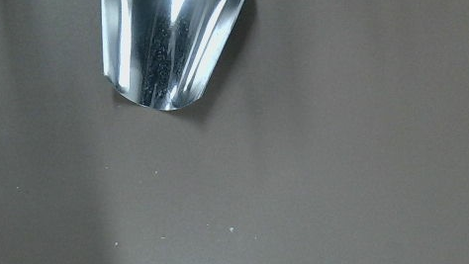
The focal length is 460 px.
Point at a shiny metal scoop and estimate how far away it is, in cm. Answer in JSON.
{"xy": [174, 33], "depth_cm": 29.9}
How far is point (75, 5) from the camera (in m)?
0.319
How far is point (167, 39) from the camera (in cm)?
30.0
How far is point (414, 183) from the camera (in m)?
0.330
